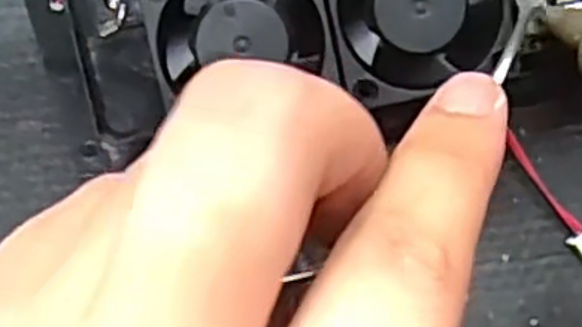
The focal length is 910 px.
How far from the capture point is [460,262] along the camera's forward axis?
13.5 cm

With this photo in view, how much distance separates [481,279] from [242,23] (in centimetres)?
8.9

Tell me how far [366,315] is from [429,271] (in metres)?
0.01

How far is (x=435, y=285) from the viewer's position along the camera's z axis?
12.9cm

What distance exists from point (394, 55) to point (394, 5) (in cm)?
1.1

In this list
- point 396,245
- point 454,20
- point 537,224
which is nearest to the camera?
point 396,245

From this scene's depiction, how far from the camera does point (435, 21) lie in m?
0.20

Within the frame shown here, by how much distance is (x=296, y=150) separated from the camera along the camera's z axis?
0.12m

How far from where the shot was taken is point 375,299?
125 mm

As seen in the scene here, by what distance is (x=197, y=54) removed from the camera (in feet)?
0.68

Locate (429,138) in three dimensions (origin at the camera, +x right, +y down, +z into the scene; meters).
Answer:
(0.024, -0.004, 0.154)

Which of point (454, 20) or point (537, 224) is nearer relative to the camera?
point (454, 20)

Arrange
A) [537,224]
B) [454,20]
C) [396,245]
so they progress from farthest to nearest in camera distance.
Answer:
[537,224]
[454,20]
[396,245]

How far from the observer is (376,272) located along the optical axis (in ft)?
0.42

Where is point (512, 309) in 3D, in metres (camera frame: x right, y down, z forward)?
(0.056, 0.037, 0.229)

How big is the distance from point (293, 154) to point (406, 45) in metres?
0.09

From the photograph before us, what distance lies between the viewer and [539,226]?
0.23 m

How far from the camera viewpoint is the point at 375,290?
0.13m

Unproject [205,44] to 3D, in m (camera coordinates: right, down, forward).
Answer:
(-0.019, -0.027, 0.205)

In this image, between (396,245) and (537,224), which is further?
(537,224)

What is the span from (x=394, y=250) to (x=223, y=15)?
0.09 m

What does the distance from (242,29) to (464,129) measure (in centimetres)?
6.9
